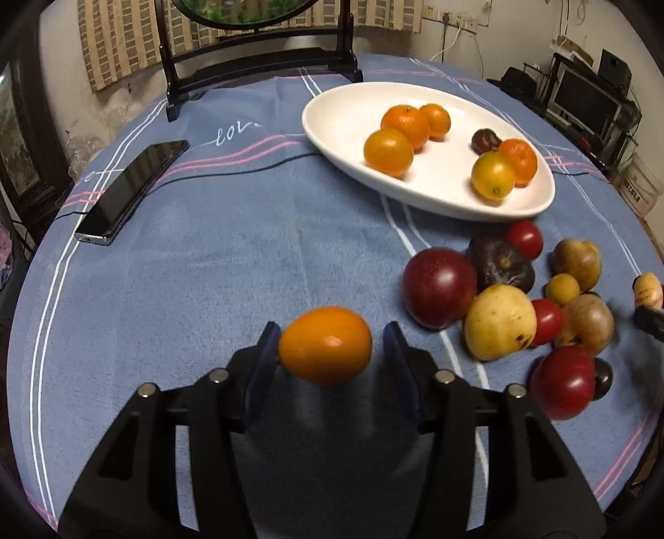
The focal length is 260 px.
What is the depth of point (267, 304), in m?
0.131
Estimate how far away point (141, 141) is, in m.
0.259
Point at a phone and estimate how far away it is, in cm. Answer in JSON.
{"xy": [123, 205], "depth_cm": 17.5}
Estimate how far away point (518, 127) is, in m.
0.289
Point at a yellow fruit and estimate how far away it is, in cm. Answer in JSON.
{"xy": [326, 347], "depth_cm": 8.9}
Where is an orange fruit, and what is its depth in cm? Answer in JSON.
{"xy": [404, 118], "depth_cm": 18.7}
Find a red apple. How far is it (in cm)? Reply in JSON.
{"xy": [439, 283], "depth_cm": 10.5}
